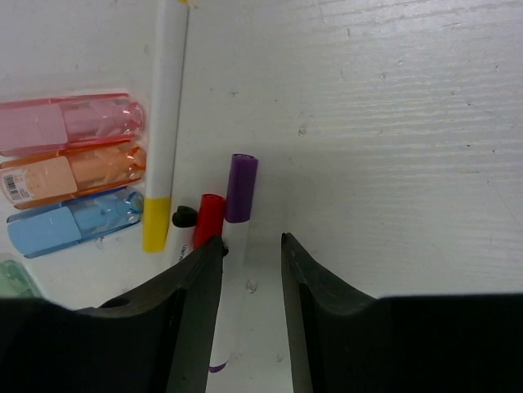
Would the red-capped marker seen at (208,214) be close enough for the gripper fingertips to reach if they can move at most 0.01 m in a straight line?
=> No
Would the fingertips overshoot the level of the purple-capped marker seen at (241,188) were the gripper moved 0.04 m forward along its axis?
=> Yes
